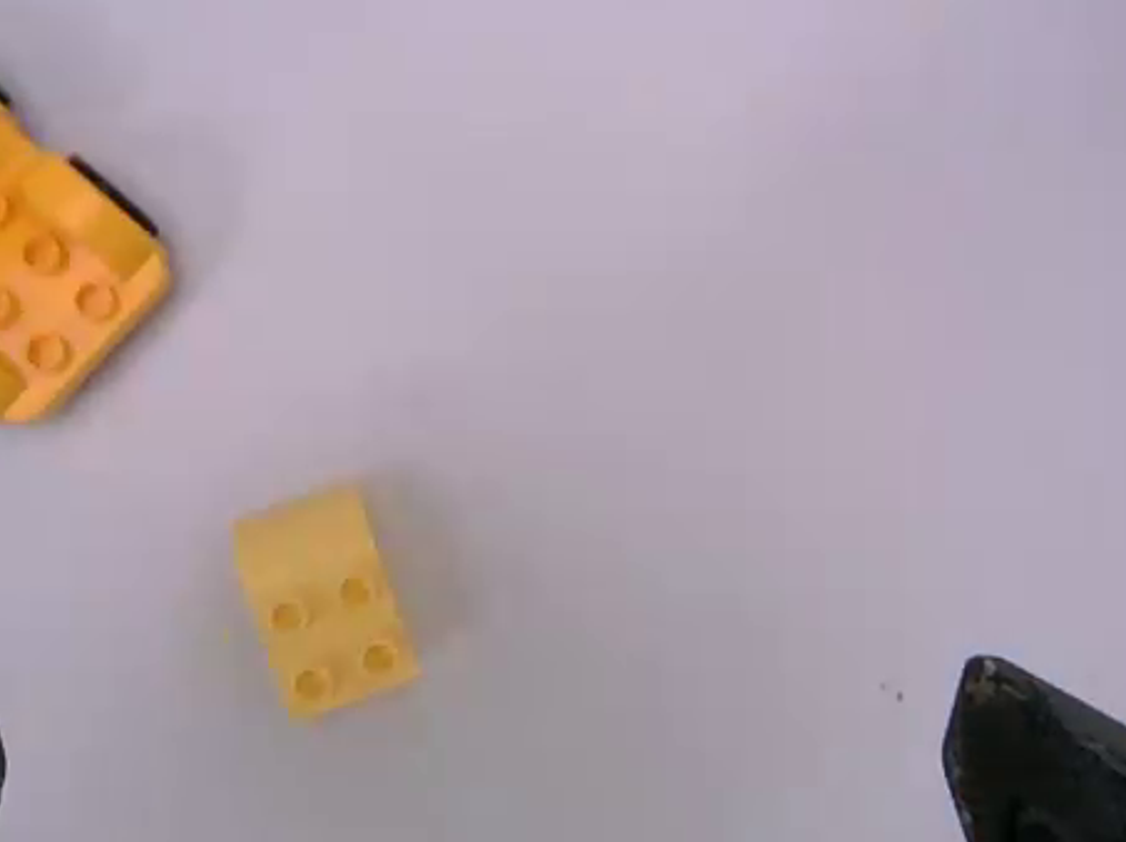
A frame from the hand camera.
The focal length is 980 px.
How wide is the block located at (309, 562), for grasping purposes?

Around 3.0 cm

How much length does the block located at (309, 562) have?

Around 4.9 cm

